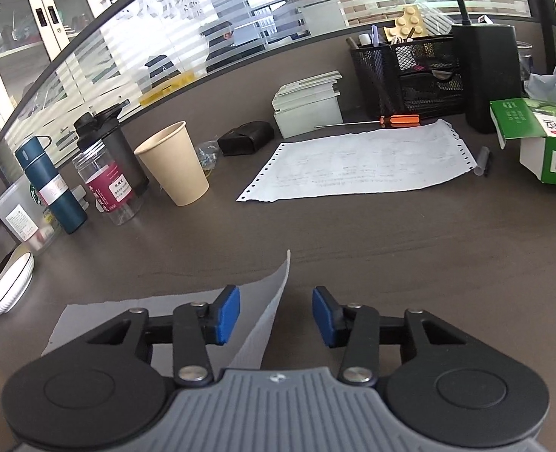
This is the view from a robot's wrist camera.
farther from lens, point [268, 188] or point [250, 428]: point [268, 188]
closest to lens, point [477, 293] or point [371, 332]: point [371, 332]
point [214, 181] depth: 0.389 metres
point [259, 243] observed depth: 0.244 metres
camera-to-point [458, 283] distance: 0.143 metres
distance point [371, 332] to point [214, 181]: 0.350 metres
